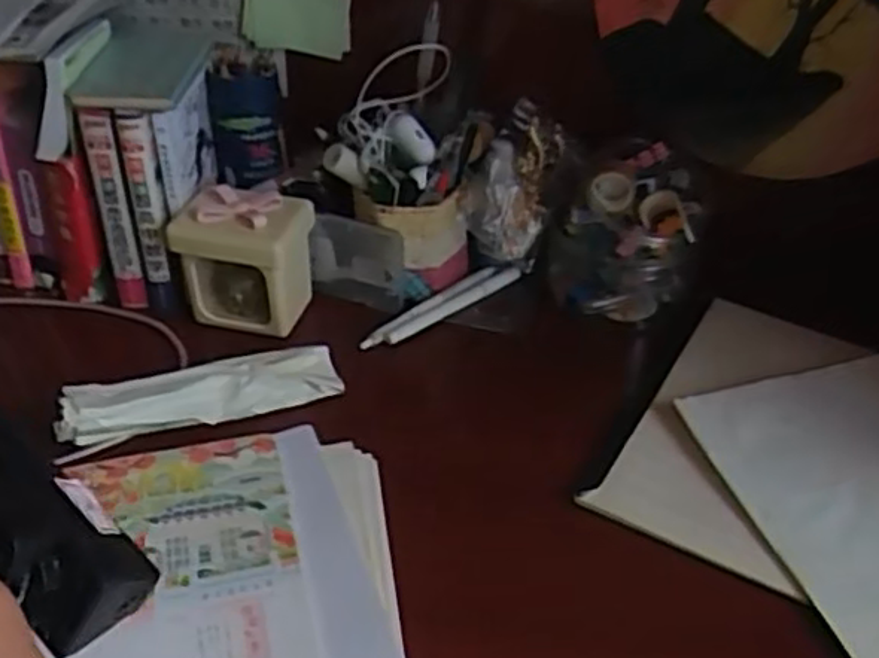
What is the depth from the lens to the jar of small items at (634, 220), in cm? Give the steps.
Opposite edges: (633, 140), (632, 323)
True size parallel to the image plane ≈ 14.2 cm
Size in pixels = sqrt((633 - 632)^2 + (323 - 140)^2) = 183 px
Focal length ≈ 890 px
Depth = focal length * true size / size in pixels = 890 * 14.2 / 183 = 69.1 cm
